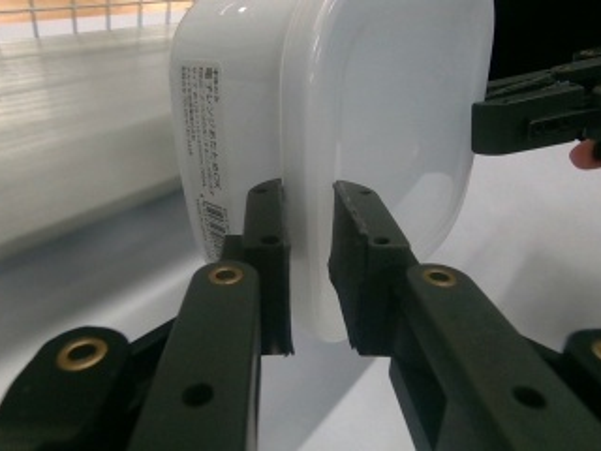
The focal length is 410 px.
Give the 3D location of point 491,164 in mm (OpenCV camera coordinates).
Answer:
(173, -56, 378)

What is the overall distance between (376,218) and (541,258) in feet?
0.886

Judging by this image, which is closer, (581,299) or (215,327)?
(215,327)

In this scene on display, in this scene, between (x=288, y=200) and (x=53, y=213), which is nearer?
(x=288, y=200)

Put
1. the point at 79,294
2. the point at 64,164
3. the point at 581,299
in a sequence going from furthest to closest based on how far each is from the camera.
the point at 581,299, the point at 64,164, the point at 79,294

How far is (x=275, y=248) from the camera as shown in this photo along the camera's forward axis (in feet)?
0.272

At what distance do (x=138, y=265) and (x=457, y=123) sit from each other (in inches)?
6.42

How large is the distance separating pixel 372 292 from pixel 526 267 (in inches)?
10.08

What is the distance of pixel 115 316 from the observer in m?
0.178

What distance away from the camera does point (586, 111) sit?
167mm

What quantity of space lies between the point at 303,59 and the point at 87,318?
0.144 m

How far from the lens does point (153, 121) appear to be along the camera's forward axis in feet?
0.811

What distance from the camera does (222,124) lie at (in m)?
0.128

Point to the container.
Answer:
(372, 113)

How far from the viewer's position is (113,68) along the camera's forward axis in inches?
10.64

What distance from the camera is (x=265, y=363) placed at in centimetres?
18.7

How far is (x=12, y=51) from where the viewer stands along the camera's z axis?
0.252 meters

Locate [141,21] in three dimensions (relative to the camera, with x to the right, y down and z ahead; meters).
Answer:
(-0.137, -0.175, 0.343)
